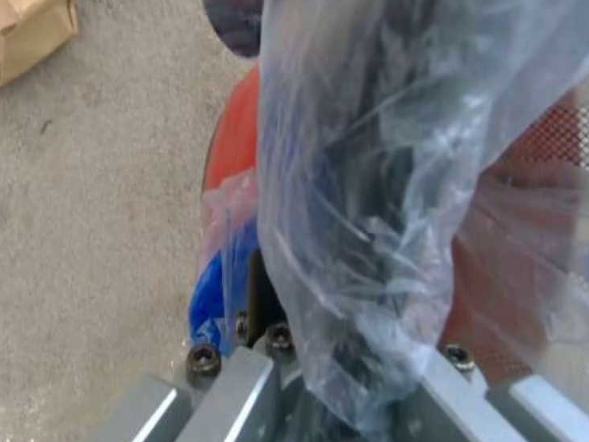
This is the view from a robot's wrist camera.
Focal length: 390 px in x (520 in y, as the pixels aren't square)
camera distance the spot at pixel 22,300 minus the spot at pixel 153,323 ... -2.2 inches
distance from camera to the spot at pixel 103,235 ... 15.3 inches
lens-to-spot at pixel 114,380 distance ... 15.4 inches
